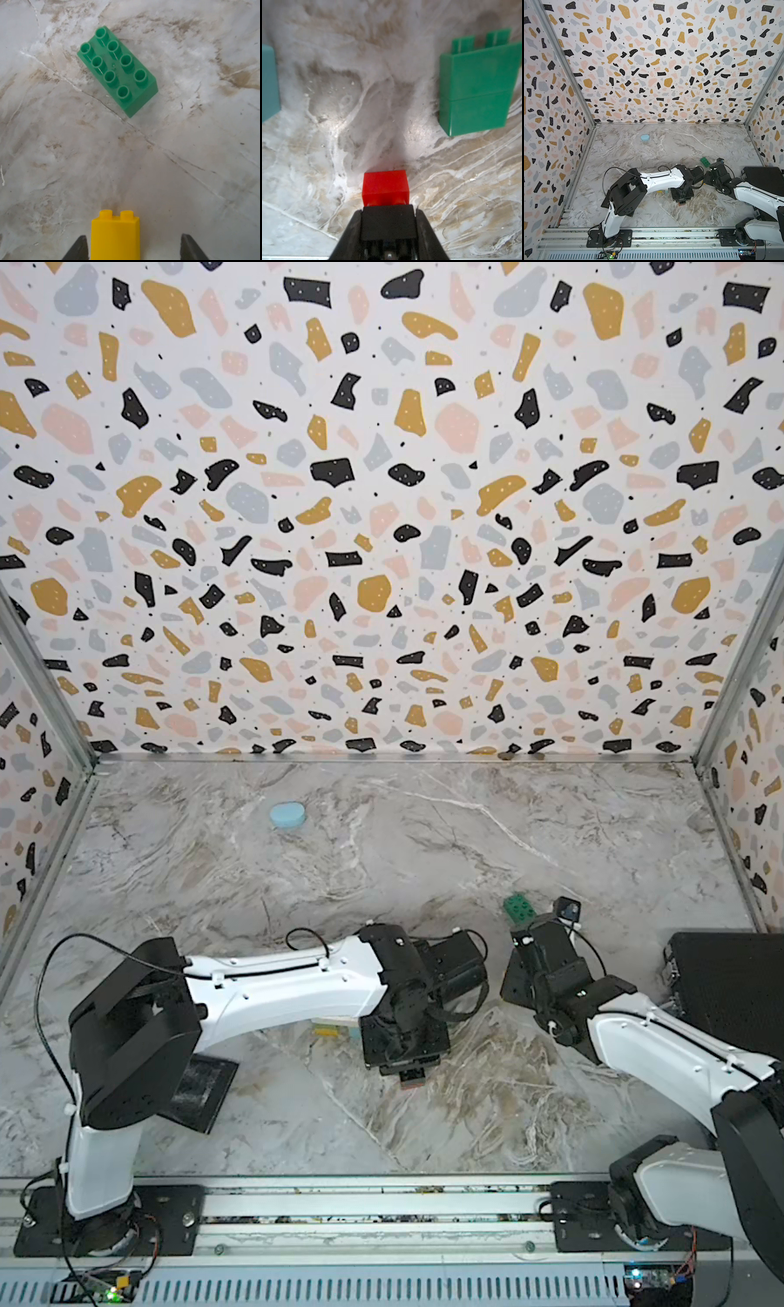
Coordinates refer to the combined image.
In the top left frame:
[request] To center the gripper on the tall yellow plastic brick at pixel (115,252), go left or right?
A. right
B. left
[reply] B. left
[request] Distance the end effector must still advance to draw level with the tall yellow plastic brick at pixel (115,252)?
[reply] 1.3 centimetres
